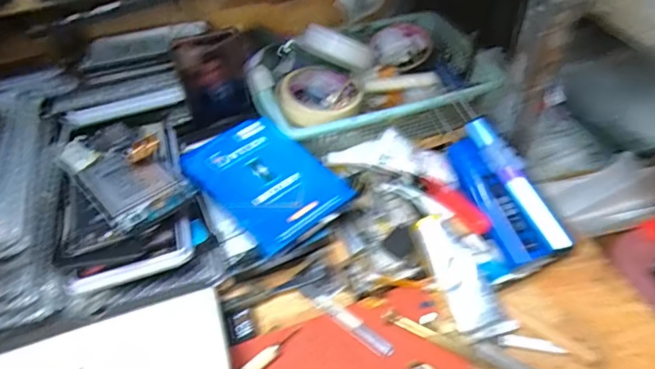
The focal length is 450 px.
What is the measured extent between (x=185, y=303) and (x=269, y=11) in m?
0.363

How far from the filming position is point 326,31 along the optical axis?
0.526 metres

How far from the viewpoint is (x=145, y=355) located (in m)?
0.533

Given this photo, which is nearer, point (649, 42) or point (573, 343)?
point (649, 42)

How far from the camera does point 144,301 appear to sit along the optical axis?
400 millimetres

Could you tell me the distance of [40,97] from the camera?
431 mm

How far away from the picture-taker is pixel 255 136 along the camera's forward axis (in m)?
0.461

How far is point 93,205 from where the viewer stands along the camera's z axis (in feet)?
1.308

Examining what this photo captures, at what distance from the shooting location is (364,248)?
1.450 feet

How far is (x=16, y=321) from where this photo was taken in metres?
0.357

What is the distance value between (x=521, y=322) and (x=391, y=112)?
240 millimetres

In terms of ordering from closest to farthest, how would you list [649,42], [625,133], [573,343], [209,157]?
[649,42] < [573,343] < [209,157] < [625,133]

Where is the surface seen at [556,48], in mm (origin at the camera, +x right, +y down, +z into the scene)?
(196, -116, 389)

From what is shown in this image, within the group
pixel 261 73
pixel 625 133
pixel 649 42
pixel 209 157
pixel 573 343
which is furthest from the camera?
pixel 625 133

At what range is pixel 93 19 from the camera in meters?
0.441

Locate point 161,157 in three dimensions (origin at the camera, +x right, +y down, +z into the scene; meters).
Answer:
(-0.166, -0.027, 0.454)

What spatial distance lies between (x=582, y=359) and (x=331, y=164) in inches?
11.60

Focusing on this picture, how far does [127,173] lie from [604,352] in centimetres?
43.6

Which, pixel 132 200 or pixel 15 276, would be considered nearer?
pixel 15 276

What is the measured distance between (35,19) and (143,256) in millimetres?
238

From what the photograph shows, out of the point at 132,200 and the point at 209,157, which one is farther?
the point at 209,157

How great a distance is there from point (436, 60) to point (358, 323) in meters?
0.365

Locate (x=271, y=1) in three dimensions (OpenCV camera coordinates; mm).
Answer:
(-65, -213, 528)
